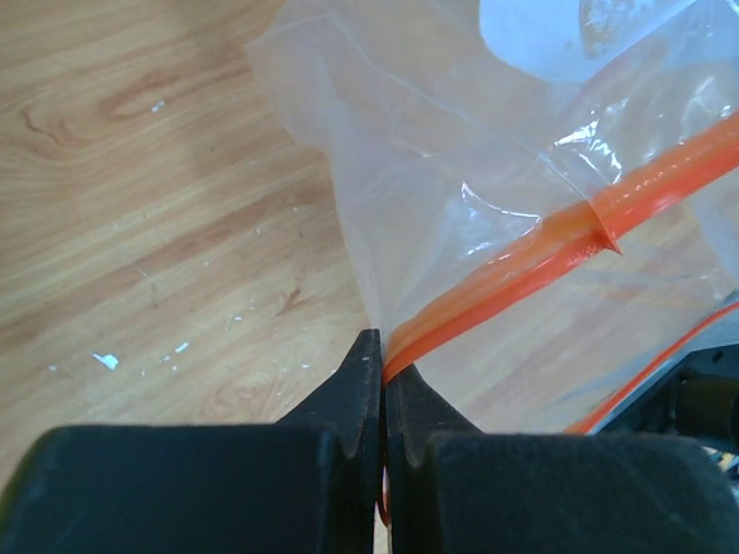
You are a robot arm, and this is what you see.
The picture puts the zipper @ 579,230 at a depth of 4.2 inches.
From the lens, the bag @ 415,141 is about 14.7 inches away.
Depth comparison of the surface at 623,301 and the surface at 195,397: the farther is the surface at 623,301.
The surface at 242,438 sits 1.3 inches from the camera.
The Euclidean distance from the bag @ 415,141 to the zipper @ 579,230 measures 11.1 inches.
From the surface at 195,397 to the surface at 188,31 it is 9.3 inches.
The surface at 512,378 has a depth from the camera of 15.3 inches.
